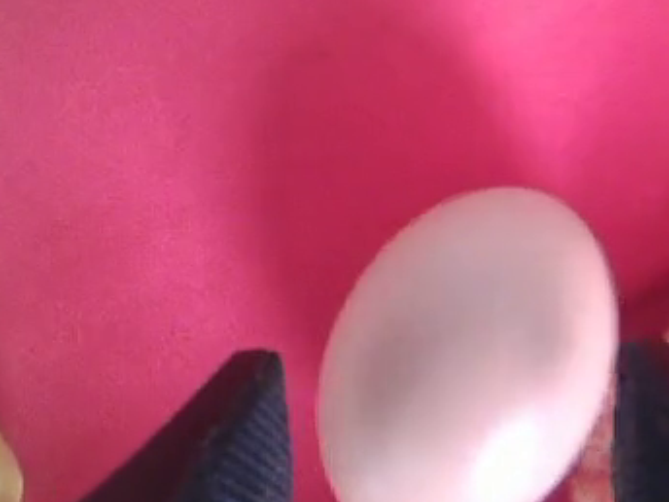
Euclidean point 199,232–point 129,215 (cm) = 1.2
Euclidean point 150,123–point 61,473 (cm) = 6.6
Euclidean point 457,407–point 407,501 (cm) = 1.7
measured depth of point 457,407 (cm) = 13.7
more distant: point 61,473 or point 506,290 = point 61,473
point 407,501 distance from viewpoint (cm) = 14.3
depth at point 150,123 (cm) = 16.7
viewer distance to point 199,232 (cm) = 17.0
